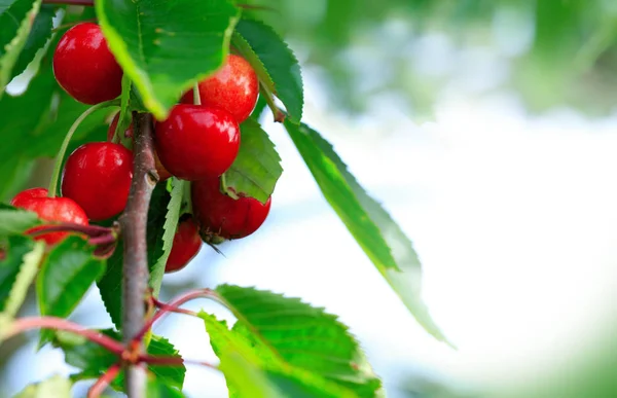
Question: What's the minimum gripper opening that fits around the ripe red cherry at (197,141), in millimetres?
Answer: Roughly 21 millimetres.

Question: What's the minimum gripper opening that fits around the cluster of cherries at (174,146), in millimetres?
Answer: Roughly 64 millimetres.

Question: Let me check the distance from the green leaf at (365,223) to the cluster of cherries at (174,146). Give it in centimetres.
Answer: Roughly 6.2 centimetres.

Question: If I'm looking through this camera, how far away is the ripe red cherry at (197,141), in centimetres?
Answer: Roughly 31.8 centimetres.

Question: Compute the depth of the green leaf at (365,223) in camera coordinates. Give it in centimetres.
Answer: Roughly 35.2 centimetres.

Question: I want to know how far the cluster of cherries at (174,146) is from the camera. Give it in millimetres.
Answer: Roughly 321 millimetres.

